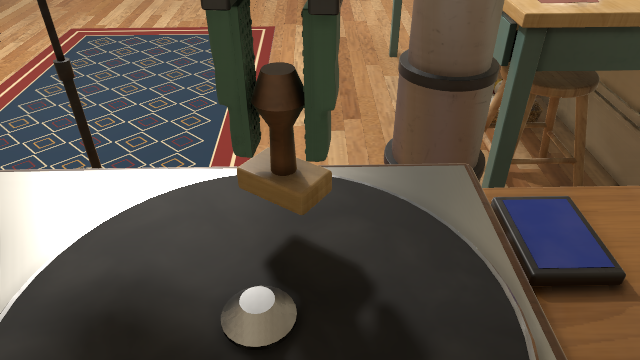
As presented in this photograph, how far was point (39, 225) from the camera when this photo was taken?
0.987ft

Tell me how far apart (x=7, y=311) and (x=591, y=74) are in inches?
65.47

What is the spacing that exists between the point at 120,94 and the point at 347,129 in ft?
3.901

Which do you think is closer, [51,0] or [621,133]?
[621,133]

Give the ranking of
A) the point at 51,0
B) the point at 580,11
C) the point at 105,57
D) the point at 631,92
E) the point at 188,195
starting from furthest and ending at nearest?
the point at 51,0 > the point at 105,57 > the point at 631,92 > the point at 580,11 > the point at 188,195

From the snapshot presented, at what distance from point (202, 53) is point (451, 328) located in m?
2.904

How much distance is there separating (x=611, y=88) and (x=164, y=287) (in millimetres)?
2047

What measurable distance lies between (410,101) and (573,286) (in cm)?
41.1

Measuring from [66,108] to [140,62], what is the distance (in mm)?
608

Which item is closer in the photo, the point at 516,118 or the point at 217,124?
the point at 516,118

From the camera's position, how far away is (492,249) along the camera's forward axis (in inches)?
11.07

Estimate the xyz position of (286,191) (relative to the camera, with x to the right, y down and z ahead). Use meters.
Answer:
(-0.017, 0.006, 0.241)

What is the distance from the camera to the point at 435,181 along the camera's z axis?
33.7 centimetres

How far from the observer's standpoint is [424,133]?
2.301 ft

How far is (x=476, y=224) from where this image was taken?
11.79 inches

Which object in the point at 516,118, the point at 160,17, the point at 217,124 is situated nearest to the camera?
the point at 516,118

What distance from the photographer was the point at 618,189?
16.60 inches

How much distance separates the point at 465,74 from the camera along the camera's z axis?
0.650 meters

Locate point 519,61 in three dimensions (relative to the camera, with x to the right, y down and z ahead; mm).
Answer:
(441, -262, 1061)

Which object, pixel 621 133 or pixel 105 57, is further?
pixel 105 57

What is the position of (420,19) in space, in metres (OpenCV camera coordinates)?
(0.134, -0.214, 0.640)

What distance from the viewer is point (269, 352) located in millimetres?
208

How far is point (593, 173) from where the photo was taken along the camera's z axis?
6.051ft
